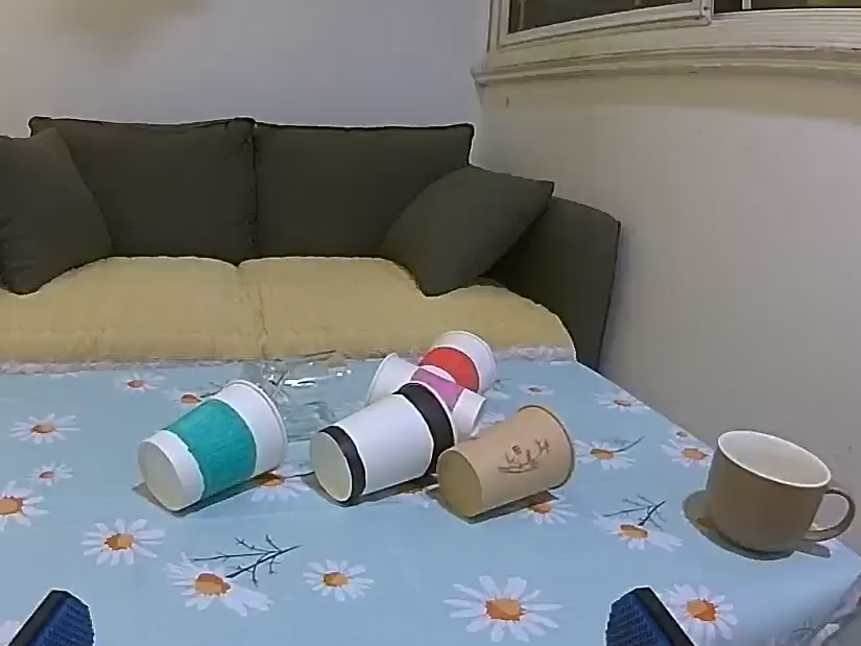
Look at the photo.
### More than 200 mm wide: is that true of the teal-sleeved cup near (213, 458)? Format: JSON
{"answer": false}

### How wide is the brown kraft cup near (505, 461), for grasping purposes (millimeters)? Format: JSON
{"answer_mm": 61}

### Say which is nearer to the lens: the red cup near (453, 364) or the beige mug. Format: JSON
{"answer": "beige mug"}

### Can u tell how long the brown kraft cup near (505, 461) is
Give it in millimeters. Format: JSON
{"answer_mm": 108}

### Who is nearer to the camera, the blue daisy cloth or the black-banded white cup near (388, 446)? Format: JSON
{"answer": "blue daisy cloth"}

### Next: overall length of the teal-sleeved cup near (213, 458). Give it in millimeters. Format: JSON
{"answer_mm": 110}

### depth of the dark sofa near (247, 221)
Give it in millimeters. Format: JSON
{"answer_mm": 1479}

